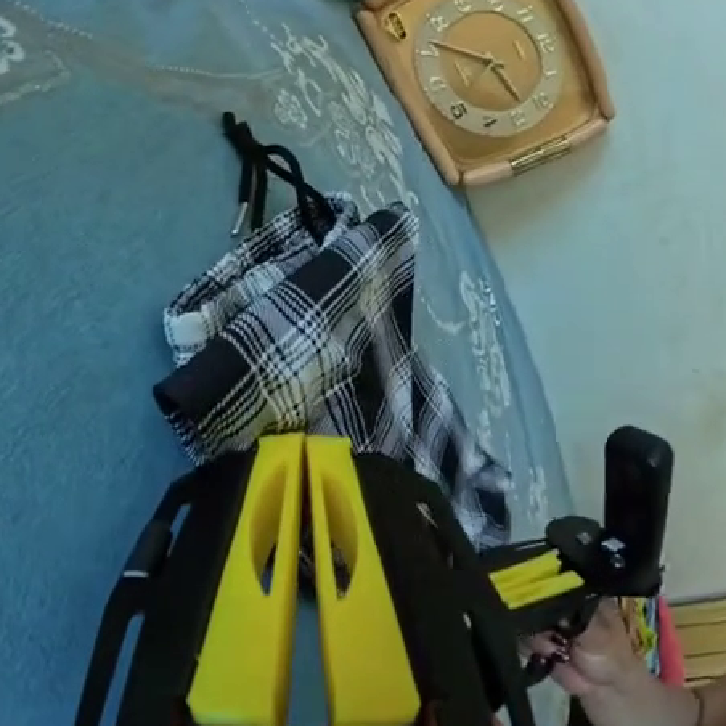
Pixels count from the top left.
Now find how far the point at <530, 341> is from the point at <408, 116>.
(1) 0.554 meters (2) 1.431 meters (3) 0.891 meters (4) 0.345 meters
(1) 0.554 meters
Camera-to-point at <408, 116> range?
(1) 0.301 meters (2) 2.943 meters (3) 1.376 meters (4) 0.644 meters
(4) 0.644 meters
please estimate depth for the point at <65, 420>
(1) 0.115 meters (2) 0.219 meters (3) 0.791 meters (4) 0.416 meters
(1) 0.115 meters
Which is farther out, the point at <48, 214> or the point at <530, 341>?
(1) the point at <48, 214> (2) the point at <530, 341>
(2) the point at <530, 341>
